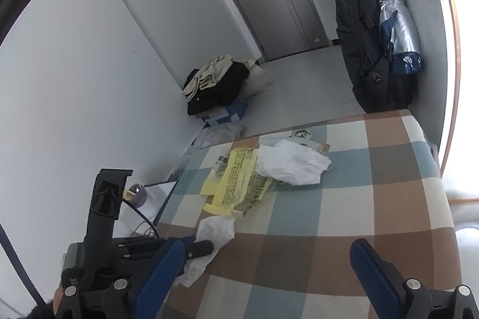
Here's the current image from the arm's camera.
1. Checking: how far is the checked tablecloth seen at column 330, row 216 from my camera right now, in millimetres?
It's about 226 mm away.
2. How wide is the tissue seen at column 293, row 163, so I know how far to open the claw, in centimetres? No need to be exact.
Somewhere near 5 cm.
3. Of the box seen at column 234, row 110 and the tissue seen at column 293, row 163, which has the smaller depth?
The tissue is closest.
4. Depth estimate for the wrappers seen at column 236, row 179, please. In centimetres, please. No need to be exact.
I'd say 30 cm.
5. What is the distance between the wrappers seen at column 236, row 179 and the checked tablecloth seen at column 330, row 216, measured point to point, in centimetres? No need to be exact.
~14 cm
